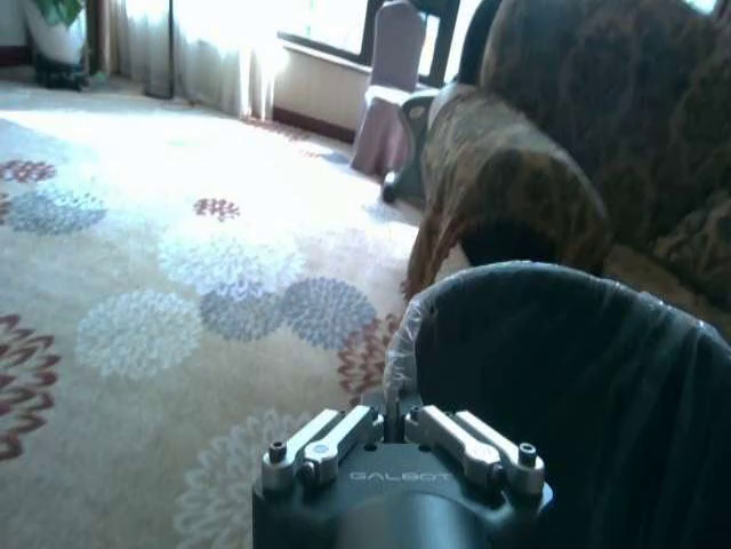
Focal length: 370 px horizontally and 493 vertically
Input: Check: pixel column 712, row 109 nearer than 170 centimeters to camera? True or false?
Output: True
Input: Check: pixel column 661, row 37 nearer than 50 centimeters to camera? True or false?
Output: False
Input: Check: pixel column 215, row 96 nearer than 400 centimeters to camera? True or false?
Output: True
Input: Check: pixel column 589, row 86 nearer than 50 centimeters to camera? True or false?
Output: False
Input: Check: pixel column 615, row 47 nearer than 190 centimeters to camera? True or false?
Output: True
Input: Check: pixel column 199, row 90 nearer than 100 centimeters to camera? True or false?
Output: False
